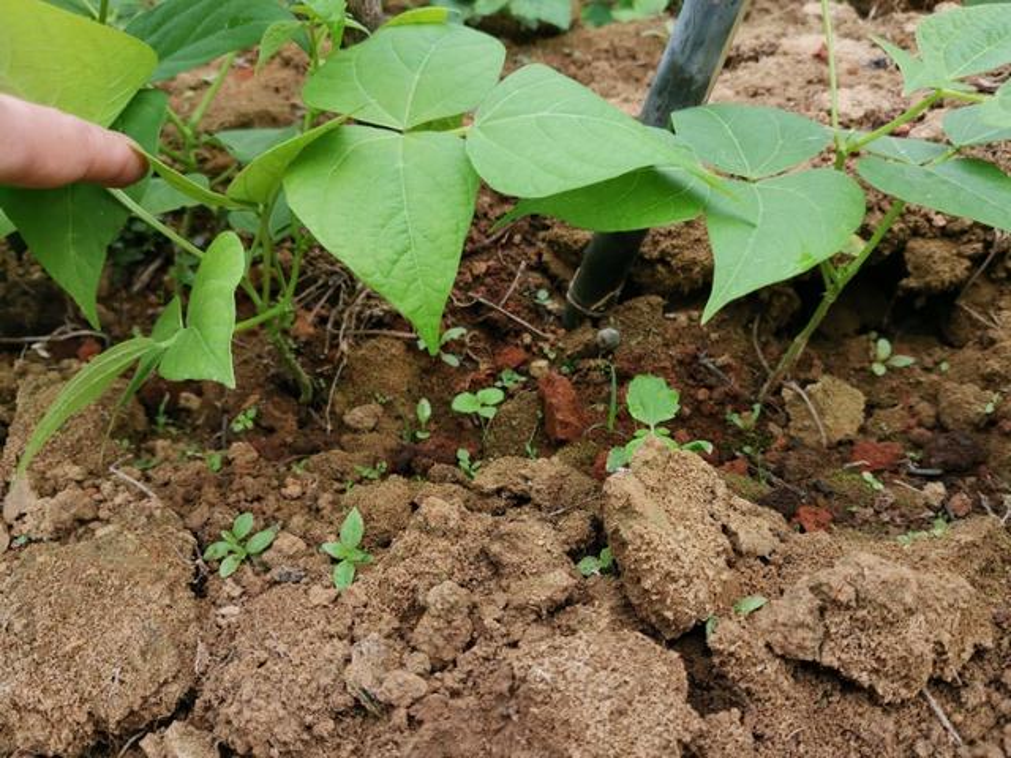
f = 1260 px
[request] How long is the red dirt rock at x=561, y=409 please? Tell me briefly.
[reply] 2cm or so.
[request] What does the soil particle at x=880, y=626 measure lengthwise? Answer in a sentence.
[reply] I'd guess 6cm.
[request] What would you say the width of the green weed sprout at x=651, y=417 is? Tell me briefly.
[reply] The green weed sprout at x=651, y=417: about 3cm.
